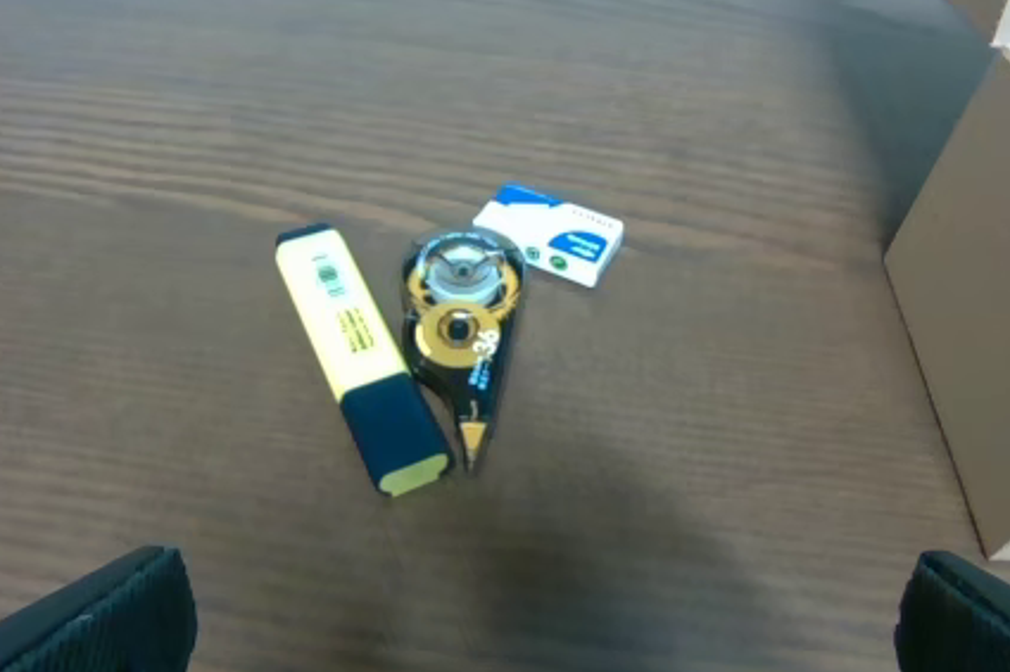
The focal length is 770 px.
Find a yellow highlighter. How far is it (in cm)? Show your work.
Position in the image: (400, 440)
Edge pixels: (326, 371), (393, 342)
Apparent span = √((393 − 326)² + (371 − 342)²) = 73 px
Physical span ≈ 2.4 cm
Depth = focal length × physical span ÷ apparent span = 770 × 2.4 ÷ 73 = 25.3 cm
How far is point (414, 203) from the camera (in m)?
0.328
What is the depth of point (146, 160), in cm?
33.4
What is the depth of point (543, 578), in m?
0.225
